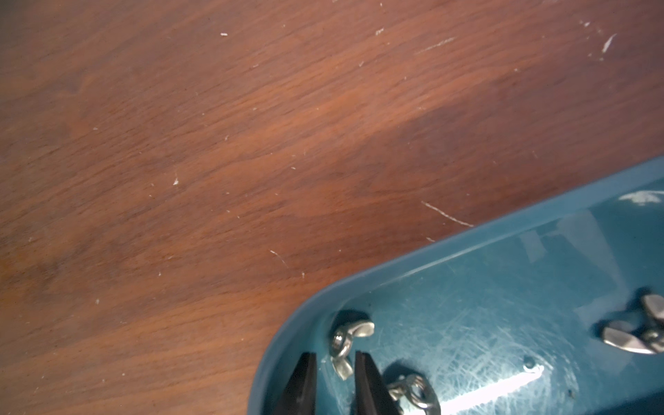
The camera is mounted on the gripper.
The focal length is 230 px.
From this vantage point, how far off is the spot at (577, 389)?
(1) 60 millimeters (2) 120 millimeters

2

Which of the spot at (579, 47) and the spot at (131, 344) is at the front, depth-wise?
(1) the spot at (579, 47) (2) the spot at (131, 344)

1

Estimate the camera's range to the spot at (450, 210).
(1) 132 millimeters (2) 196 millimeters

1

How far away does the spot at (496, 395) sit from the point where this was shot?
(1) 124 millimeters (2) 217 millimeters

1

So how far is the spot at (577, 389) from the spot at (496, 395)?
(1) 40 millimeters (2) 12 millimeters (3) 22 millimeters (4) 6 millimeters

1

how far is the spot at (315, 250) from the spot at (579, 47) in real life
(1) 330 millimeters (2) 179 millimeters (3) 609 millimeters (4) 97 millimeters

2

